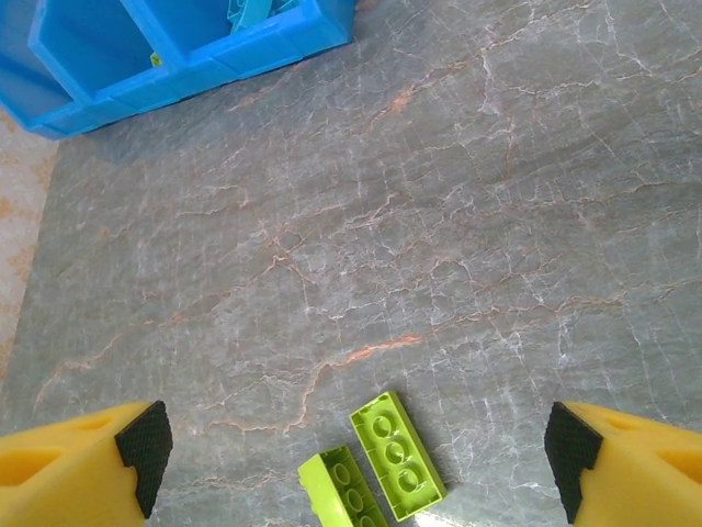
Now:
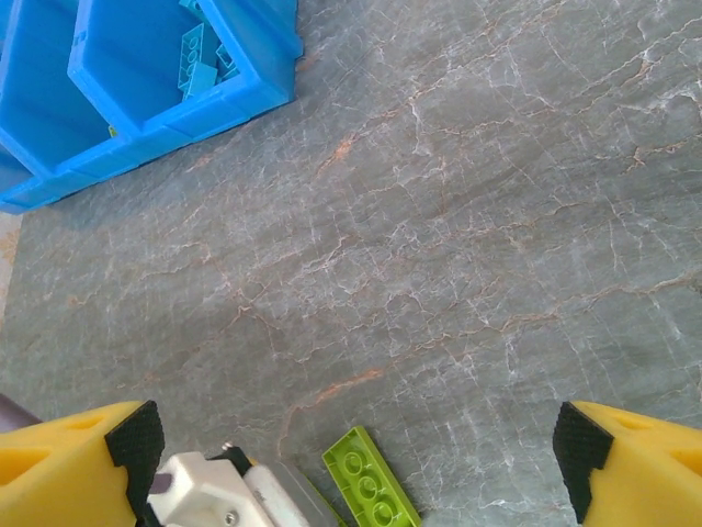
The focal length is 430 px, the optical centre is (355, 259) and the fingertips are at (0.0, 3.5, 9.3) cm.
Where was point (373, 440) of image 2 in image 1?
[404, 406]
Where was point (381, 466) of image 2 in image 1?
[410, 432]
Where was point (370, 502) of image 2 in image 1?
[395, 467]
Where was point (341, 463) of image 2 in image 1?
[369, 426]
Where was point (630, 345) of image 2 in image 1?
[700, 343]
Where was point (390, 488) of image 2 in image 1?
[417, 456]
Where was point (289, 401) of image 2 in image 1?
[318, 357]
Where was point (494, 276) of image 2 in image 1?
[555, 252]
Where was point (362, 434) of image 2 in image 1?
[393, 399]
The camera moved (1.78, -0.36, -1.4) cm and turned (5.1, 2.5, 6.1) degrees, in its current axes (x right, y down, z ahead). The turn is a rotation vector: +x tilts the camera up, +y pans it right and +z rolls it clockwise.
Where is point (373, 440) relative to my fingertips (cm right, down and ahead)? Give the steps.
Same point in image 1: (404, 406)
Lens distortion: small
With the camera's turn undone = (404, 406) rotated by (-5.1, -2.5, -6.1) degrees = (404, 444)
Parallax in x = 404 - 373 = 31 px
Pixels from centre = 404 - 355 = 49 px
Depth = (focal length * move right - pixels from centre * move ahead) / parallax = (430 * 1.78 - 49 * (-1.4)) / 31 = (765.4 - (-68.6)) / 31 = 834 / 31 = 26.9 cm
Right of the camera = (x - centre x) * depth / focal length = (373 - 355) * 26.9 / 430 = 1.1 cm
Down from the camera = (y - centre y) * depth / focal length = (440 - 259) * 26.9 / 430 = 11.3 cm
From the fingertips = (right, down, depth) - fingertips = (1.1, 11.3, 26.9) - (0.0, 3.5, 9.3) = (1.1, 7.8, 17.6) cm
Between the fingers? no
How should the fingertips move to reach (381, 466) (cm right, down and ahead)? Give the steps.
Same point in image 1: (410, 432)
Lens distortion: small
With the camera's turn undone = (410, 432) rotated by (-5.1, -2.5, -6.1) degrees = (414, 471)
Parallax in x = 414 - 381 = 33 px
Pixels from centre = 414 - 355 = 59 px
Depth = (focal length * move right - pixels from centre * move ahead) / parallax = (430 * 1.78 - 59 * (-1.4)) / 33 = (765.4 - (-82.6)) / 33 = 848 / 33 = 25.7 cm
Right of the camera = (x - centre x) * depth / focal length = (381 - 355) * 25.7 / 430 = 1.6 cm
Down from the camera = (y - centre y) * depth / focal length = (466 - 259) * 25.7 / 430 = 12.4 cm
From the fingertips = (right, down, depth) - fingertips = (1.6, 12.4, 25.7) - (0.0, 3.5, 9.3) = (1.6, 8.9, 16.4) cm
Between the fingers? no
